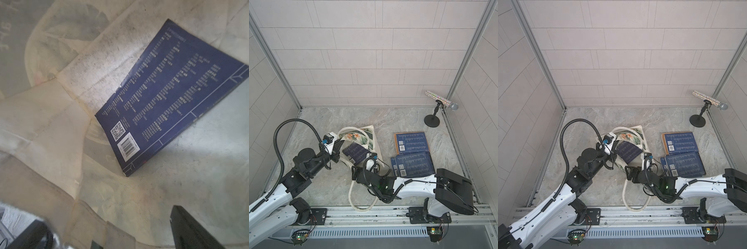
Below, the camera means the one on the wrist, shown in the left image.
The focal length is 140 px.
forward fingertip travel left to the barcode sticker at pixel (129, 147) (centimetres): 10
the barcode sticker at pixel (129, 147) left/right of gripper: right
